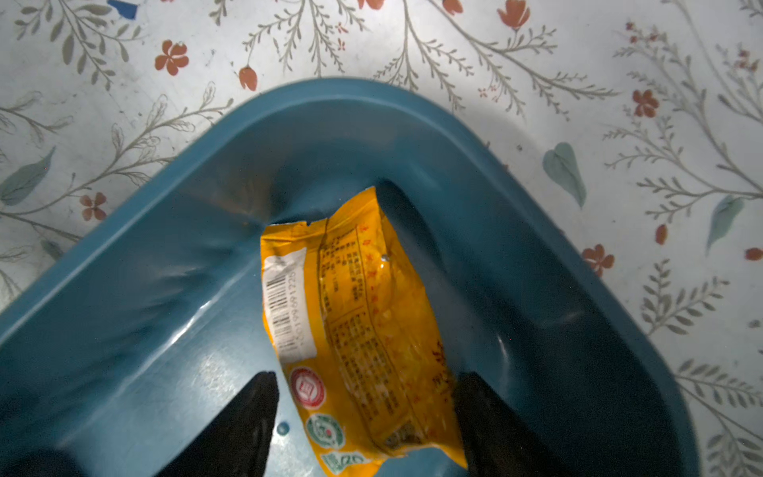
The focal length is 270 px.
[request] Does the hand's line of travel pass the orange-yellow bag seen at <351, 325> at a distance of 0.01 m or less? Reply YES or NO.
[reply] NO
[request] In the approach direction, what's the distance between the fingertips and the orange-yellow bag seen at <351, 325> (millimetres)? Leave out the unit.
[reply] 6
